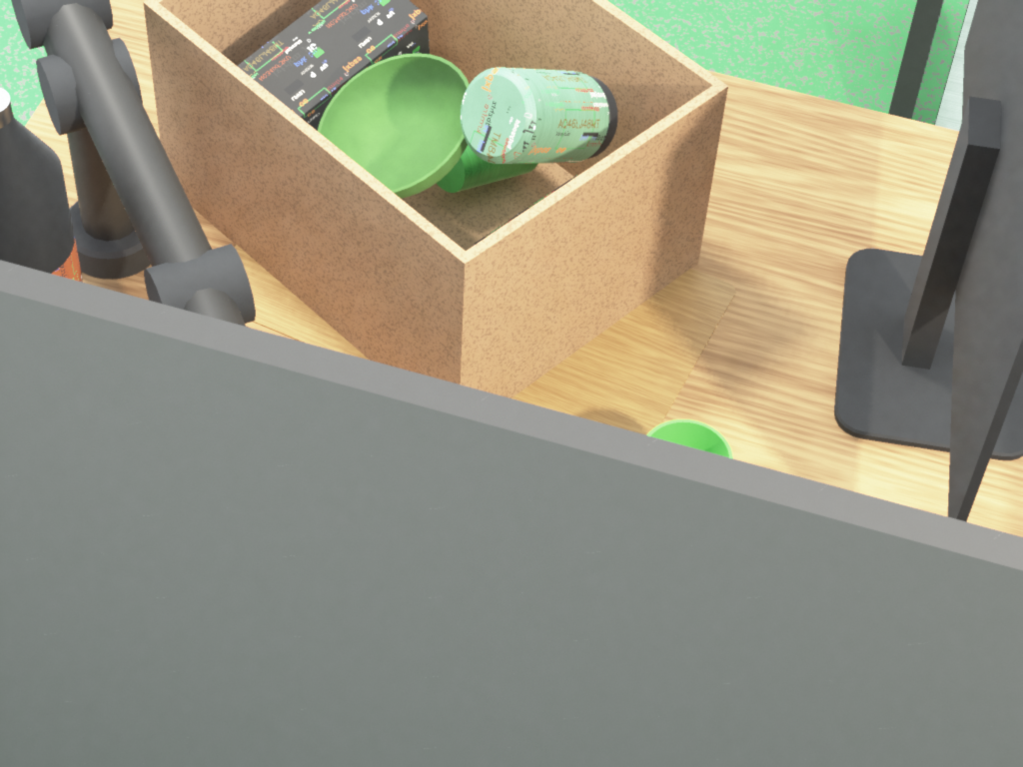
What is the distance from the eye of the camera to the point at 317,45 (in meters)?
1.82

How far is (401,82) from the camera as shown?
1.78 metres

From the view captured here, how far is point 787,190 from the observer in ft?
6.41

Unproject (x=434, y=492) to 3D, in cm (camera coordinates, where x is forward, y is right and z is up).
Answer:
(111.3, -4.2, -5.9)

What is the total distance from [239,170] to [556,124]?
29.9 centimetres

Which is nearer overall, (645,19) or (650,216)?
(650,216)

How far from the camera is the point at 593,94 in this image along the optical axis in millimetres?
1715

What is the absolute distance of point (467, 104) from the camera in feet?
5.50

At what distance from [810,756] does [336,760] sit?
347 millimetres

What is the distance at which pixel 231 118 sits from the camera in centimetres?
174.6

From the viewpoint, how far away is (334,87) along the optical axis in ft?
5.89

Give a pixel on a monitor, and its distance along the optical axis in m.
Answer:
(965, 257), 1.696 m

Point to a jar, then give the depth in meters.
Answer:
[537, 116], 1.647 meters

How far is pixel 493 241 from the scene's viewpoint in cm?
159.7

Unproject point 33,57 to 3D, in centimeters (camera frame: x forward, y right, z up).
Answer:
(327.5, -75.8, 51.7)

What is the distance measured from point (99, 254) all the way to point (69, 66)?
197mm

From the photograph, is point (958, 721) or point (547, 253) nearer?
point (958, 721)

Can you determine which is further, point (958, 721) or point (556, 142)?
point (556, 142)

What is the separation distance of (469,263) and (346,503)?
470mm
